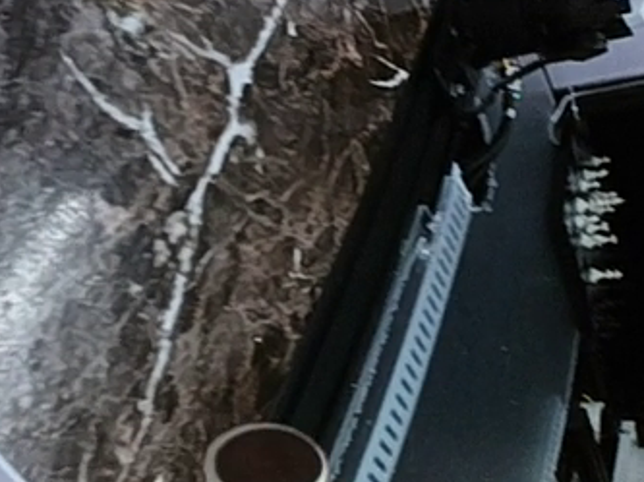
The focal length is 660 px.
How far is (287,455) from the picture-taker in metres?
0.082

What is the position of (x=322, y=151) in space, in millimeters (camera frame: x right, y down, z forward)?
(0, -48, 359)

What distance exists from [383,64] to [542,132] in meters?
0.381

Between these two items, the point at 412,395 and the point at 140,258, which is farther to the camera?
the point at 412,395

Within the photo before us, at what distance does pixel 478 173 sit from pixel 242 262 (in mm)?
310

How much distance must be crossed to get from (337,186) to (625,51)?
55.6 centimetres

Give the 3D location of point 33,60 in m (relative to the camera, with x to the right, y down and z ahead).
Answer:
(-0.101, -0.062, 0.212)

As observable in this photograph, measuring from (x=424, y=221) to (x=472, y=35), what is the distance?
177 millimetres

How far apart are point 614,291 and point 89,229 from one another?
0.817 meters

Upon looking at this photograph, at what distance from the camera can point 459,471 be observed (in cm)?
48.4

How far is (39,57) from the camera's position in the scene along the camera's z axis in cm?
21.4

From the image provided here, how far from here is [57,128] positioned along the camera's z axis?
0.220 metres

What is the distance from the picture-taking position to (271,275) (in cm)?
31.5

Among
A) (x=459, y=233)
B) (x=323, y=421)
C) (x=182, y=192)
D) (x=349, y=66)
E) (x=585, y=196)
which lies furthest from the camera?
(x=585, y=196)

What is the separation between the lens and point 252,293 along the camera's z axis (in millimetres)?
303

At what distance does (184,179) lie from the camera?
0.273 m

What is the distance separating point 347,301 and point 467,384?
180 millimetres

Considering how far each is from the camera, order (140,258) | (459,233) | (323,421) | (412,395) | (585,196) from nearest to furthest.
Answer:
1. (140,258)
2. (323,421)
3. (412,395)
4. (459,233)
5. (585,196)

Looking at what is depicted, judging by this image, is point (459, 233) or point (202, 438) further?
point (459, 233)

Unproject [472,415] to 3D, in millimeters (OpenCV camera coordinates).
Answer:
(120, 138, 506)

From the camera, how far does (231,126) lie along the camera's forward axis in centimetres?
29.9

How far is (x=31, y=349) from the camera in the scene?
207mm
